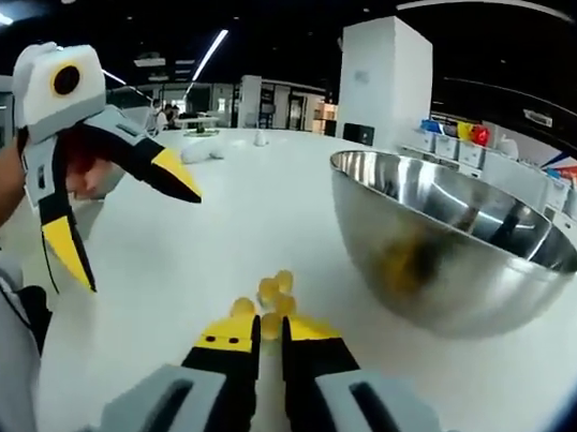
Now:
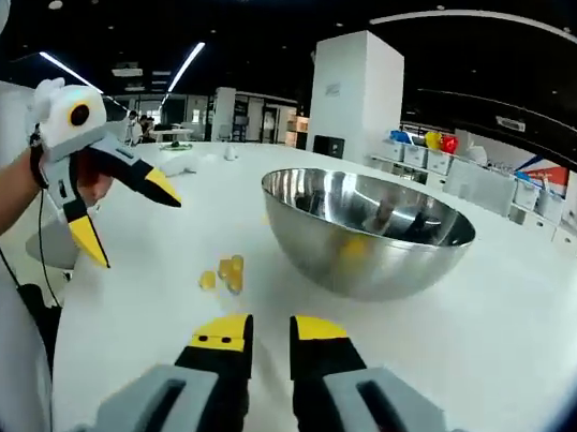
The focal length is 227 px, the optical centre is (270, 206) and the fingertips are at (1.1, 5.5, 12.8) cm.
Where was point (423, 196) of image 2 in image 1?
[508, 196]
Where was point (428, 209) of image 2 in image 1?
[523, 212]
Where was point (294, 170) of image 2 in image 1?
[366, 153]
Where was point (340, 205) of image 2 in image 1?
[417, 200]
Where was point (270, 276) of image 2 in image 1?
[326, 300]
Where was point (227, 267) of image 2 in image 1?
[269, 287]
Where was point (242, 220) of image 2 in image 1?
[276, 219]
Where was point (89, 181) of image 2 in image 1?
[83, 168]
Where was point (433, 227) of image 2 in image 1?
[528, 235]
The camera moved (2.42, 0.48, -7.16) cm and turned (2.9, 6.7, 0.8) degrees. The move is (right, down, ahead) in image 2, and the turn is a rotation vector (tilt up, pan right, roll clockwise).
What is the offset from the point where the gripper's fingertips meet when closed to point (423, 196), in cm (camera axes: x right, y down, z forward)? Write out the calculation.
In image 1: (508, 196)
Lens distortion: too large to triangulate
Estimated depth ≈ 20.9 cm
Right of the camera ≈ 16.8 cm
Down from the camera ≈ -1.1 cm
From the fingertips = (right, down, depth) - fingertips = (16.8, -1.1, 20.9) - (1.1, 5.5, 12.8) = (15.7, -6.6, 8.1) cm
Between the fingers? no
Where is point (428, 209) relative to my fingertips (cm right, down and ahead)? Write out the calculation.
In image 1: (523, 212)
Lens distortion: too large to triangulate
Estimated depth ≈ 19.8 cm
Right of the camera ≈ 16.7 cm
Down from the camera ≈ 0.3 cm
From the fingertips = (right, down, depth) - fingertips = (16.7, 0.3, 19.8) - (1.1, 5.5, 12.8) = (15.6, -5.2, 7.0) cm
Between the fingers? no
